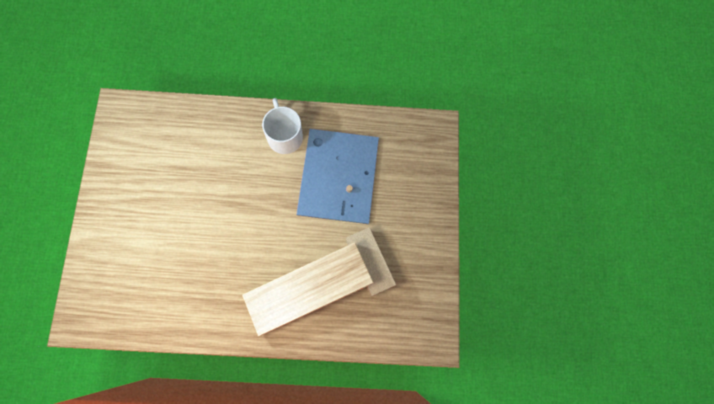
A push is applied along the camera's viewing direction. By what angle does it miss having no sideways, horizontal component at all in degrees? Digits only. 15
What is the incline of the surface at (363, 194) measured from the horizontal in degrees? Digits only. 0
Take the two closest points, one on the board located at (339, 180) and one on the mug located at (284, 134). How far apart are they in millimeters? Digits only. 13
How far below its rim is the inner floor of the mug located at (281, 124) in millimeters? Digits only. 68
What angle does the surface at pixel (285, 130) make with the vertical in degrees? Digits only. 90
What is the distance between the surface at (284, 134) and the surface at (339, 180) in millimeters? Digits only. 166
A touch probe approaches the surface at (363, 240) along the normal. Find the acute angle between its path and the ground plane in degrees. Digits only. 90
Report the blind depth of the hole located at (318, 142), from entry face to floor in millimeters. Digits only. 8
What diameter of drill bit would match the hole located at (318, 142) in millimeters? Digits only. 21
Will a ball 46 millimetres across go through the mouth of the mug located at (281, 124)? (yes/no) Yes.
